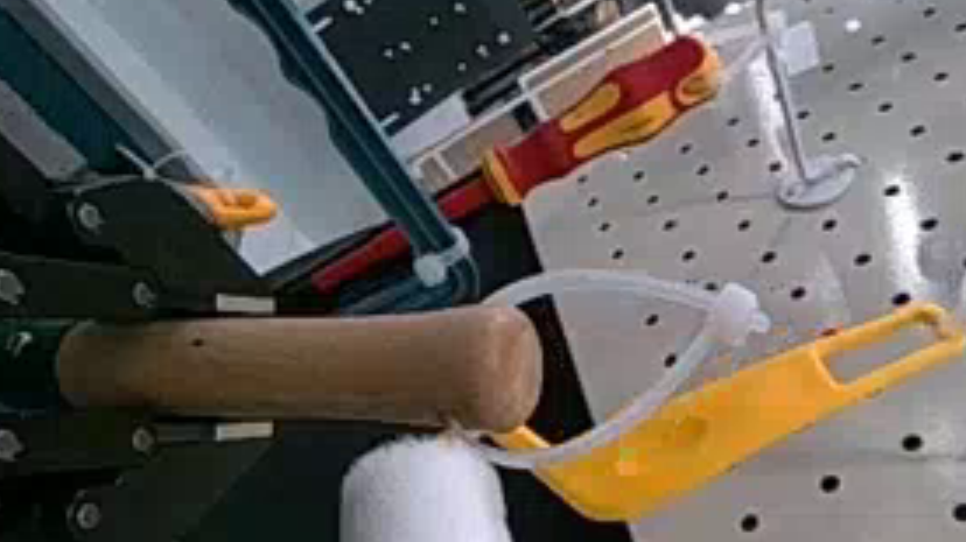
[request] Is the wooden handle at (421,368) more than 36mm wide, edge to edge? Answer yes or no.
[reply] No
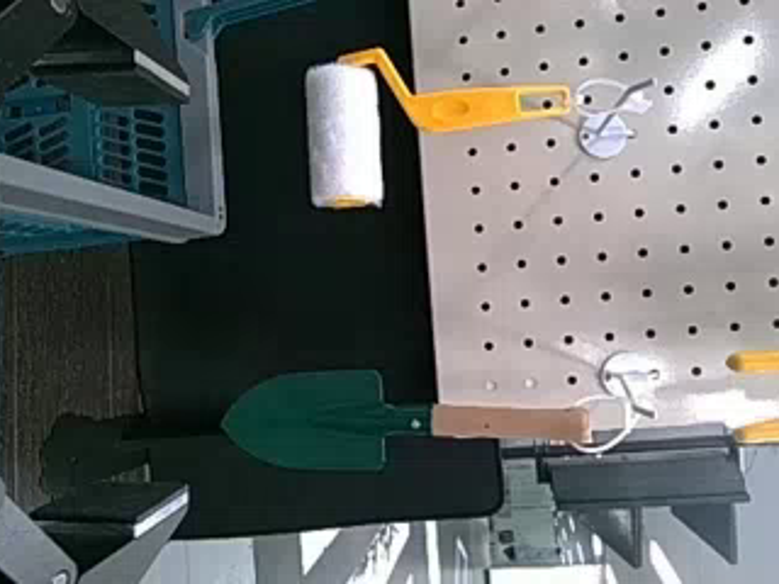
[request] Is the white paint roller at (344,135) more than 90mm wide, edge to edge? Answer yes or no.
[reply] No
